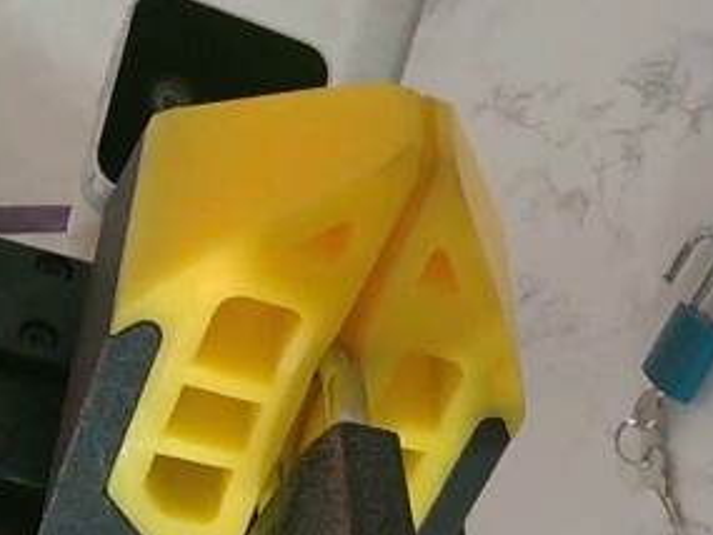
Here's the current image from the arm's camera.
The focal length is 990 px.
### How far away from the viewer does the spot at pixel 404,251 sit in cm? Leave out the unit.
11.1

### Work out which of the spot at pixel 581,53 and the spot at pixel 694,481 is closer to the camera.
spot at pixel 694,481

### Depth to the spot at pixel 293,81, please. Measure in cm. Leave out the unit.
20.5

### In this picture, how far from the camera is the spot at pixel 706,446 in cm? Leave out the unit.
28.9

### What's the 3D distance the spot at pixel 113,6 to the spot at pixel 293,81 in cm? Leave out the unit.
52.7

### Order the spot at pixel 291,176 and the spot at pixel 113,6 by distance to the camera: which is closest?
spot at pixel 291,176

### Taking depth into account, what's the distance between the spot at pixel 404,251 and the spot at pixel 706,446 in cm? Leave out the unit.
21.0

